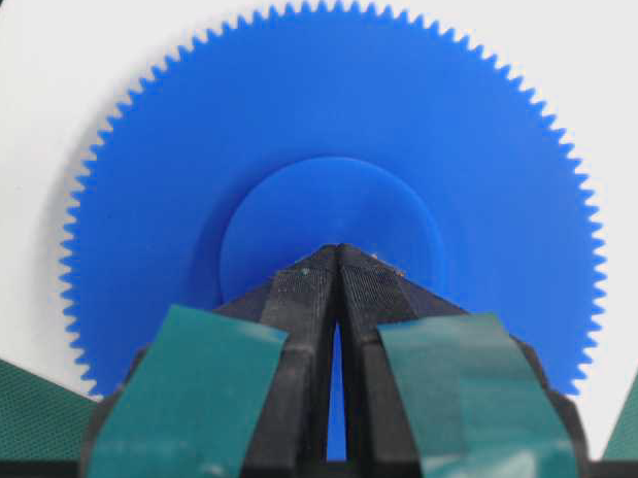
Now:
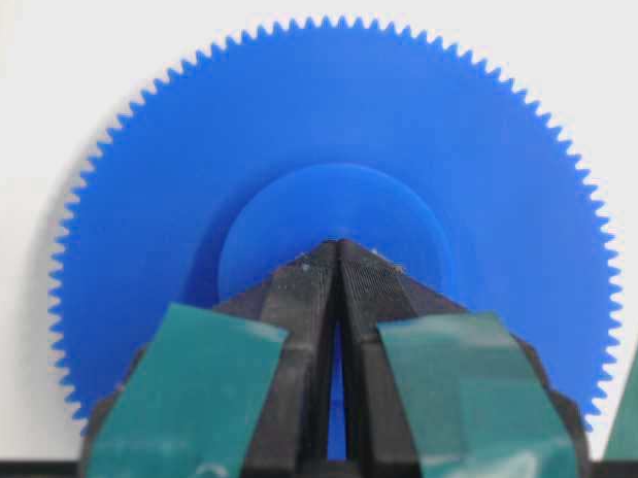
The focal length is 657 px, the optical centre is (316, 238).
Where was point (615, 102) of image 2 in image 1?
[628, 144]
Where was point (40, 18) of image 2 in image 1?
[133, 59]
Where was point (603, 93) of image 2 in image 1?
[617, 136]
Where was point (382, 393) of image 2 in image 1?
on the gripper
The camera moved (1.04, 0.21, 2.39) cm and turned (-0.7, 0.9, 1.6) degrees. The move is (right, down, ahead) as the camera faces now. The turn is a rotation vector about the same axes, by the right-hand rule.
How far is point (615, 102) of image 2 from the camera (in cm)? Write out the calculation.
Same point in image 1: (628, 144)
Lens distortion: small
Without the rotation = (628, 144) rotated by (0.7, -0.9, -1.6) degrees = (613, 128)
Disparity in y = 128 - 102 = 26 px
Pixels from centre = 128 - 238 = -110 px
Depth = (focal length × move down - pixels from centre × move ahead) / disparity = (657 × 0.21 - (-110) × 2.39) / 26 = (137.97 - (-262.9)) / 26 = 400.87 / 26 = 15.4 cm
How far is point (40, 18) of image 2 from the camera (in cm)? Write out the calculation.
Same point in image 1: (133, 59)
Lens distortion: small
Without the rotation = (133, 59) rotated by (0.7, -0.9, -1.6) degrees = (116, 55)
Disparity in x = 116 - 40 = 76 px
Pixels from centre = 116 - 316 = -200 px
Depth = (focal length × move right - pixels from centre × move ahead) / disparity = (657 × 1.04 - (-200) × 2.39) / 76 = (683.28 - (-478)) / 76 = 1161.28 / 76 = 15.3 cm
